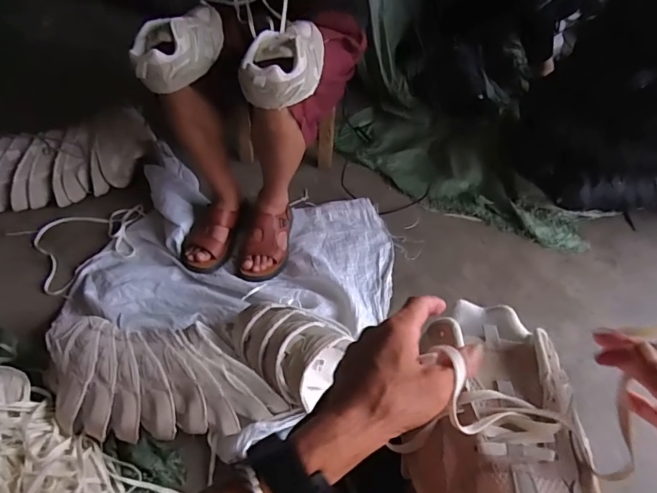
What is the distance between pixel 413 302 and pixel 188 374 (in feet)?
2.23

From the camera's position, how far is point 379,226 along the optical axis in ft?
4.69

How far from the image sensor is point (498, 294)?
1286 mm

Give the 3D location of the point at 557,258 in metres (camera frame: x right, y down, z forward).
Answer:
(0.684, 0.035, 1.381)

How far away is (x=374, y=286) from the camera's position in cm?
126.7

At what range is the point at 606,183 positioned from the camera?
4.811 feet

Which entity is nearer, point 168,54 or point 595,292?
point 168,54

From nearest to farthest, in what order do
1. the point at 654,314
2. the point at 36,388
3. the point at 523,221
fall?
the point at 36,388 < the point at 654,314 < the point at 523,221

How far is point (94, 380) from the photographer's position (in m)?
0.90

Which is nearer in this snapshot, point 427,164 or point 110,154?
point 110,154

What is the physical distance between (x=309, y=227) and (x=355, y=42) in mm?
540

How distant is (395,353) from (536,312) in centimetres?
110.8

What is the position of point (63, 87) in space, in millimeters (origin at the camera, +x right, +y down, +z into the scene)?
(-1284, -772, 2240)

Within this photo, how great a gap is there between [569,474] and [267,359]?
70.1 centimetres

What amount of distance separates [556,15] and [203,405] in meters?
1.90

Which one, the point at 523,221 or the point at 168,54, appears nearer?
the point at 168,54

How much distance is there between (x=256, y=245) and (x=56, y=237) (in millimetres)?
746

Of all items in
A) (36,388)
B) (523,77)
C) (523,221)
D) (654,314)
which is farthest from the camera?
(523,77)

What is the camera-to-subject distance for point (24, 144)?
5.066 ft

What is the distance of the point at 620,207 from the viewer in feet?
4.98

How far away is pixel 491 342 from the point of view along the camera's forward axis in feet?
1.31

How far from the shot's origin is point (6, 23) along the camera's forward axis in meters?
1.97

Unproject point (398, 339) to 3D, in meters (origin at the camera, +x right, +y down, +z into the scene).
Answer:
(0.047, 0.063, 0.312)
